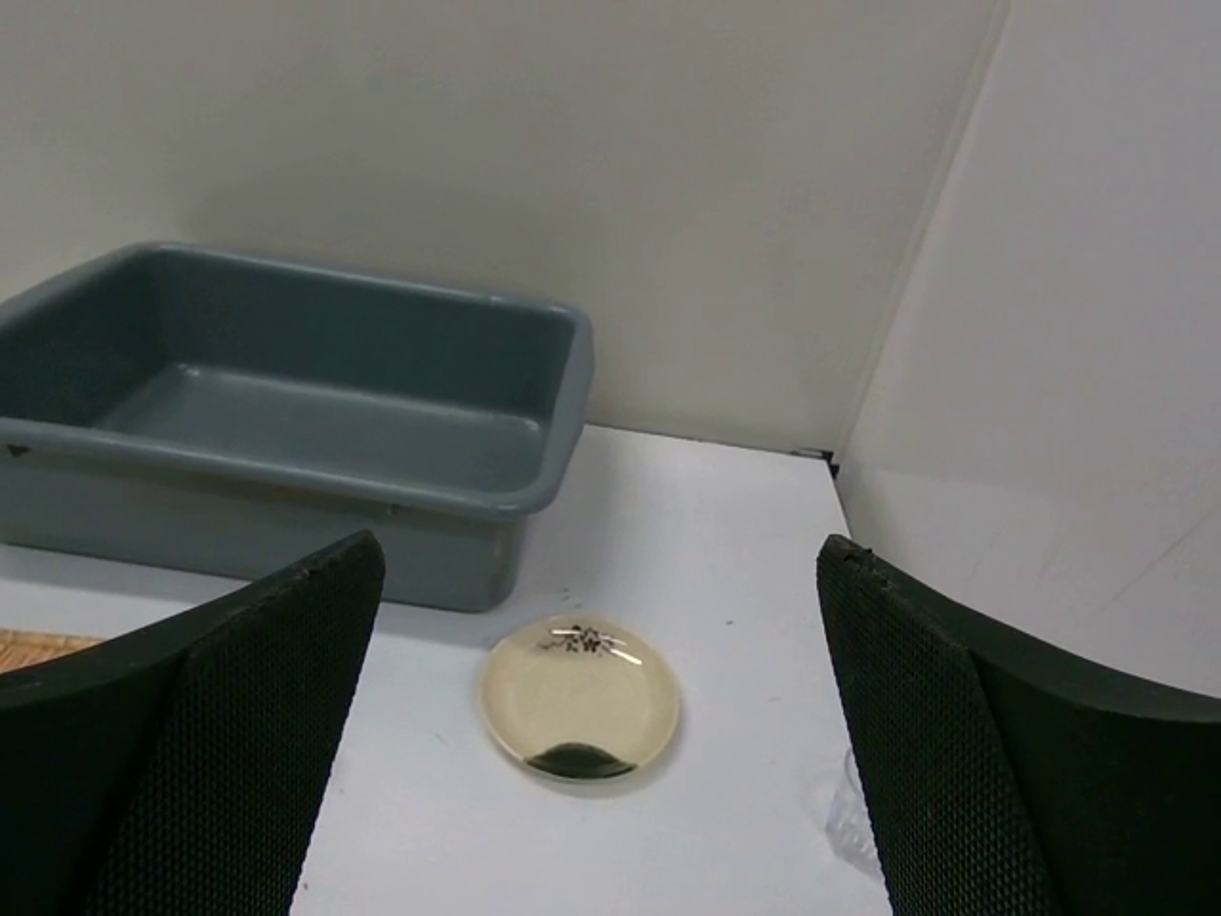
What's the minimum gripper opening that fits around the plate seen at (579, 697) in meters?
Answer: Somewhere near 0.149 meters.
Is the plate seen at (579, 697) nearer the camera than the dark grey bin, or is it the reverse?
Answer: The plate is the nearer one.
